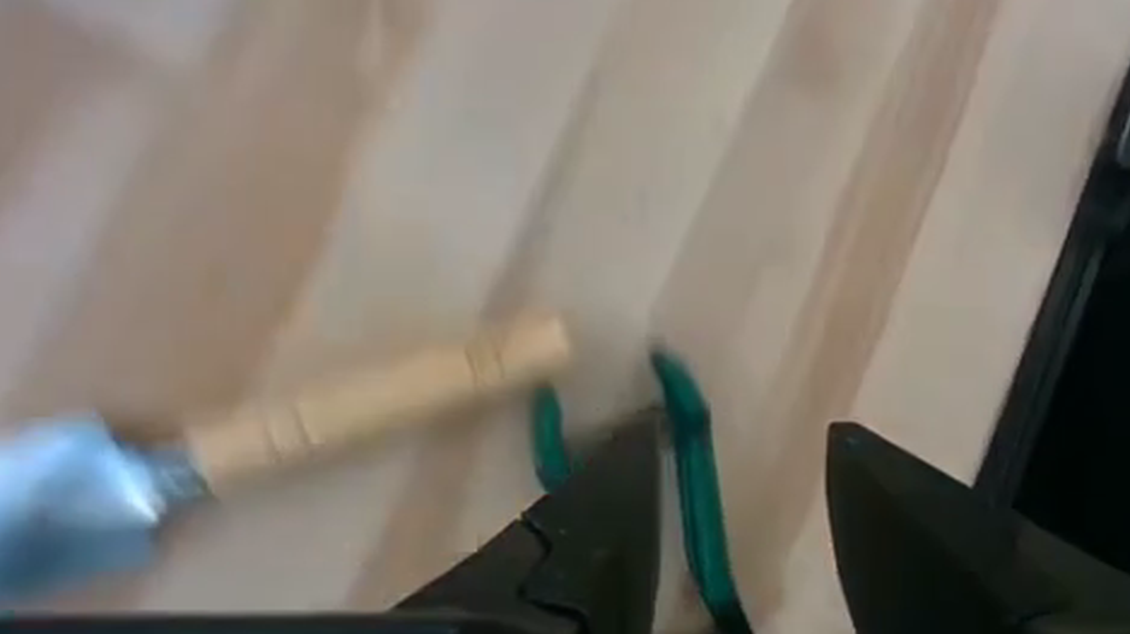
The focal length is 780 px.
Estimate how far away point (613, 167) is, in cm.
22.7
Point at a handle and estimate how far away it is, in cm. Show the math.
Location: (275, 435)
Edges: (194, 464), (565, 335)
Span in the image = sqrt((565 - 194)^2 + (464 - 335)^2) = 393 px
Actual span ≈ 9.3 cm
Depth = focal length * actual span / span in the image = 780 * 9.3 / 393 = 18.5 cm
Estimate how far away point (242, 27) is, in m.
0.19
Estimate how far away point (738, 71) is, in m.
0.24
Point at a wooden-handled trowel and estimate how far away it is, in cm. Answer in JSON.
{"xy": [34, 507], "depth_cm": 17.1}
